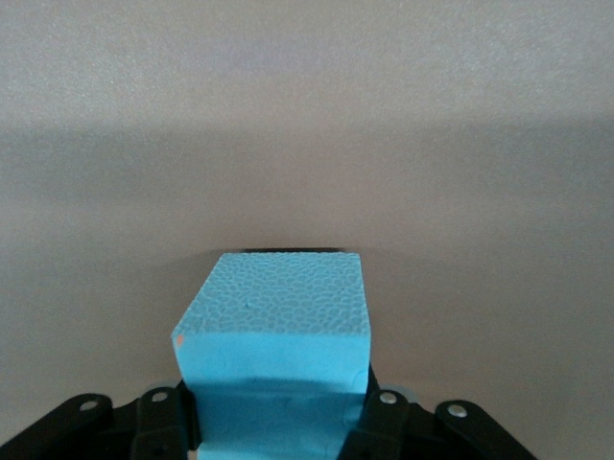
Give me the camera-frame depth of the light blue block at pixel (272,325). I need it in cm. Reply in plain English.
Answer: The range from the camera to the light blue block at pixel (272,325) is 11.1 cm.
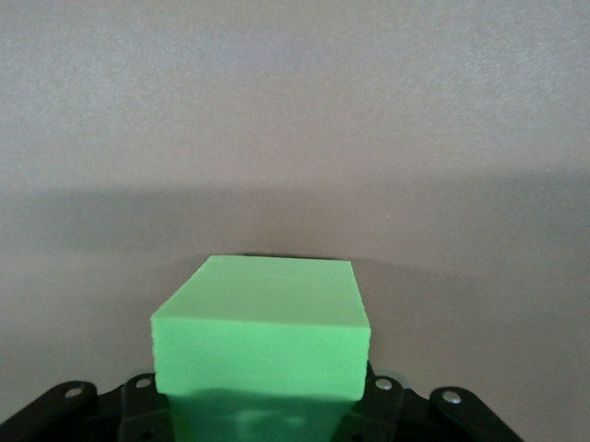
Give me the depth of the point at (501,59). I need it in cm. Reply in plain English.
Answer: The range from the camera to the point at (501,59) is 13.5 cm.
